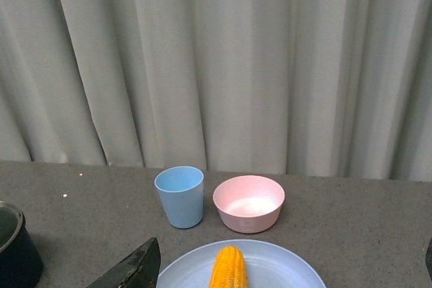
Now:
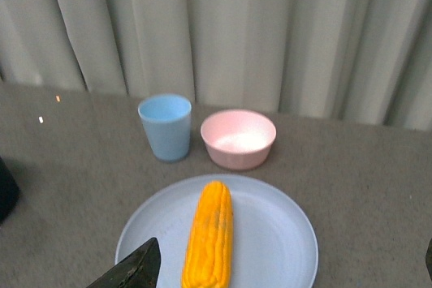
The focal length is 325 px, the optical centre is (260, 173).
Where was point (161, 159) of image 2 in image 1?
[176, 227]
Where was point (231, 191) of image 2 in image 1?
[245, 255]
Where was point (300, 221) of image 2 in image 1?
[314, 281]
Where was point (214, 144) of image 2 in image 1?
[226, 209]
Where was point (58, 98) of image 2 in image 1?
[80, 174]
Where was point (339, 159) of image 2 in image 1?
[348, 216]
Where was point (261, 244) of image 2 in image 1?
out of view
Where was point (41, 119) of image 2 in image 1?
[65, 195]
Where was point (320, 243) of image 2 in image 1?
out of view
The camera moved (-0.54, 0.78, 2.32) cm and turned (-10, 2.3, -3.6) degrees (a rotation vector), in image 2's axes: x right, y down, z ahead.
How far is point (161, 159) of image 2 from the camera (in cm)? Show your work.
In image 1: (176, 227)
Lens distortion: small
Corrected for the turn = (176, 227) rotated by (10, -2.3, 3.6) degrees = (162, 164)
Parallax in y = 164 - 159 = 5 px, too small to triangulate
Depth: about 51.0 cm
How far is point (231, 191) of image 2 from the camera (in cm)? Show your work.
In image 1: (245, 255)
Lens distortion: small
Corrected for the turn = (245, 255) rotated by (10, -2.3, 3.6) degrees = (229, 195)
Parallax in y = 195 - 191 = 4 px, too small to triangulate
Depth: about 44.9 cm
